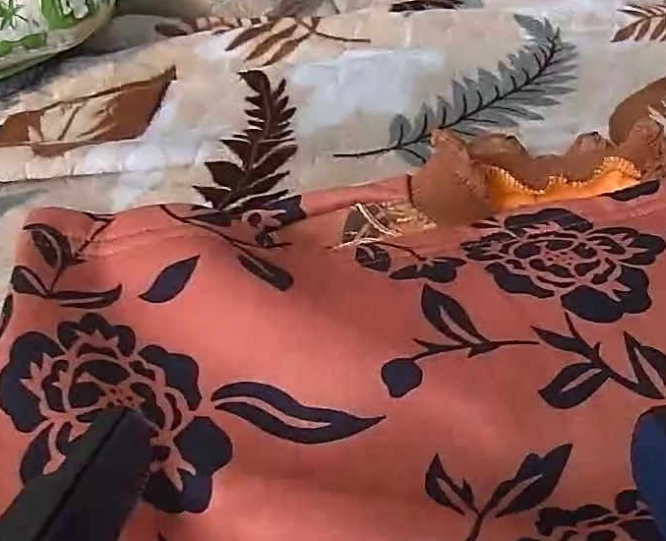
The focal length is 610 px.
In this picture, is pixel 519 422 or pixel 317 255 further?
pixel 317 255

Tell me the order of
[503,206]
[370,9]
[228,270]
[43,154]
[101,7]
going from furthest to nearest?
[370,9] > [101,7] > [43,154] > [503,206] > [228,270]

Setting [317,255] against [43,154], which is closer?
[317,255]

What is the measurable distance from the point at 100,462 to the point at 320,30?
1.359 ft

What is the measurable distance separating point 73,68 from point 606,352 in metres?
0.440

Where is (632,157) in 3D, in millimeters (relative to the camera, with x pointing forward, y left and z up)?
(284, -156, 58)

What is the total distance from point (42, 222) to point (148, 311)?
0.218ft

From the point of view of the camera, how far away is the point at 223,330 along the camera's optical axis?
19.3 centimetres

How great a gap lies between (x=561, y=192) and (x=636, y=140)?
66 mm

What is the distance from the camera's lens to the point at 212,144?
0.327m

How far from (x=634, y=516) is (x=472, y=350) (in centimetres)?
7.0

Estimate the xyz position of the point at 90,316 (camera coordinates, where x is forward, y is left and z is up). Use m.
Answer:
(0.200, 0.085, -0.017)

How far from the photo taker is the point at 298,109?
367 millimetres

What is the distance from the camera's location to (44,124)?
36.1cm

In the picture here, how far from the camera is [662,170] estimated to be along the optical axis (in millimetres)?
270

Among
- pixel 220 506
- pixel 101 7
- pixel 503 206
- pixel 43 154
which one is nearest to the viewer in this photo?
pixel 220 506

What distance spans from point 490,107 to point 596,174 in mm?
101

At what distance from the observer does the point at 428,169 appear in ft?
0.917

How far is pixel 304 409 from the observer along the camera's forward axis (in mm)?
174

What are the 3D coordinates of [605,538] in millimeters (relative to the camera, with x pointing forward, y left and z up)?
(134, -69, -71)

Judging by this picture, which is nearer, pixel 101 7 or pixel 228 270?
pixel 228 270

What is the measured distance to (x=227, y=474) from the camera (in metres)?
0.160

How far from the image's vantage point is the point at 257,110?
0.370 m
